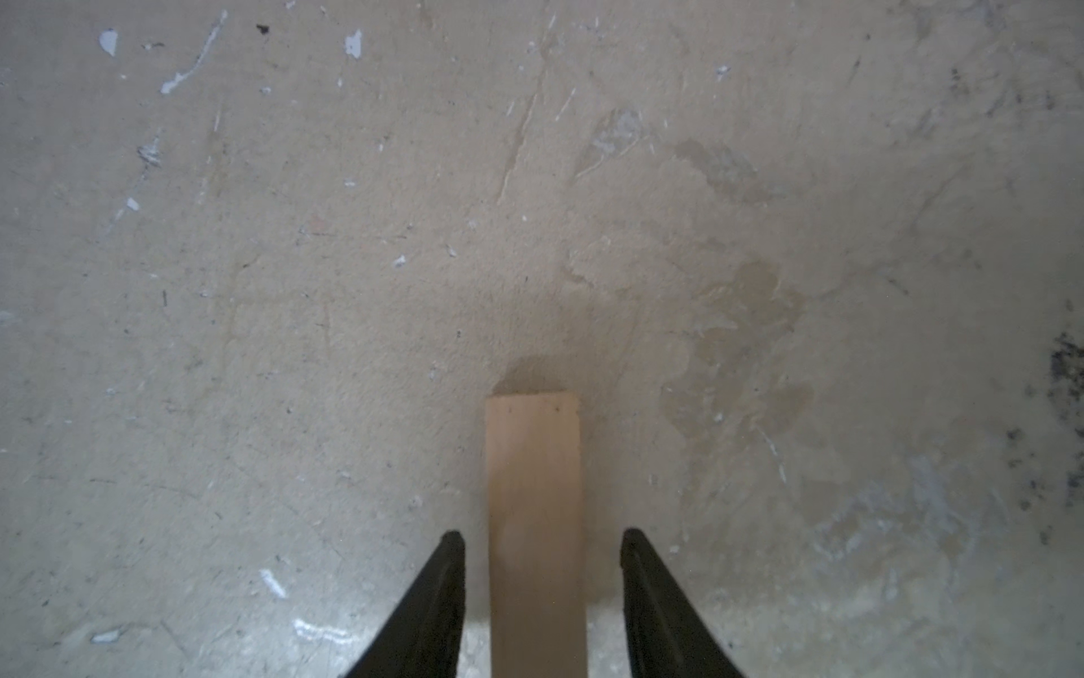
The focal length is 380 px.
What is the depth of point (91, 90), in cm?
11.3
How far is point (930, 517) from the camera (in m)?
0.121
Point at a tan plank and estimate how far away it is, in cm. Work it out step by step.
Position in the image: (532, 425)
Opposite edges: (489, 537), (582, 534)
Span in pixels = sqrt((582 - 489)^2 + (537 - 534)^2) = 93 px
Real span: about 2.4 cm
Distance = focal length * real span / span in pixels = 380 * 2.4 / 93 = 9.8 cm
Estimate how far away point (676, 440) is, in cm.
11.8
